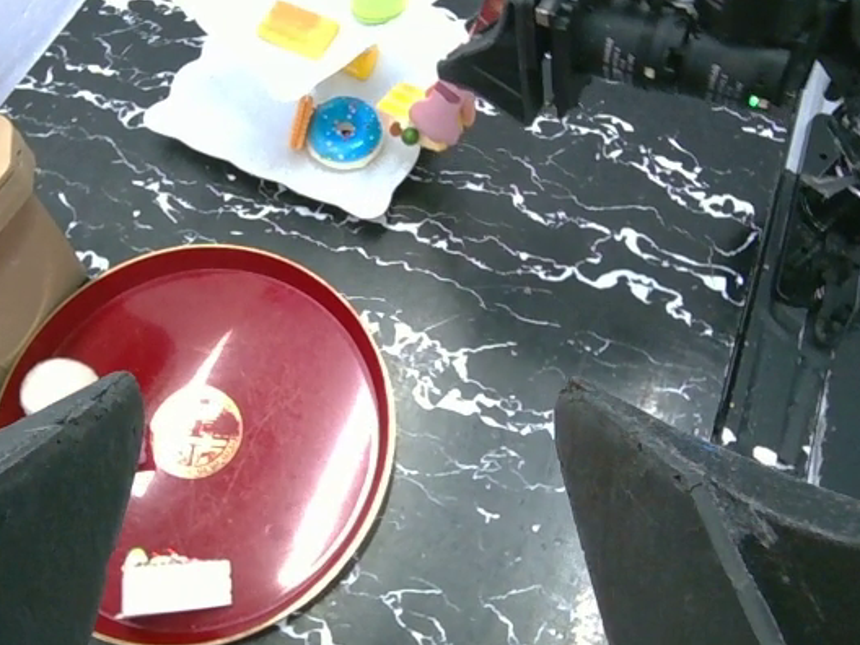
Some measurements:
Q1. How much length does the white cake slice at pixel (170, 583) have (centimeters)? Leave out the unit.
A1. 7.1

Q2. how wide would u say the white cake slice at pixel (170, 583) is
Answer in centimeters. Leave out the unit.
A2. 3.5

Q3. what is distance of the yellow slice at pixel (300, 30) to the camera
Answer in centimeters. Leave out the unit.
A3. 52.6

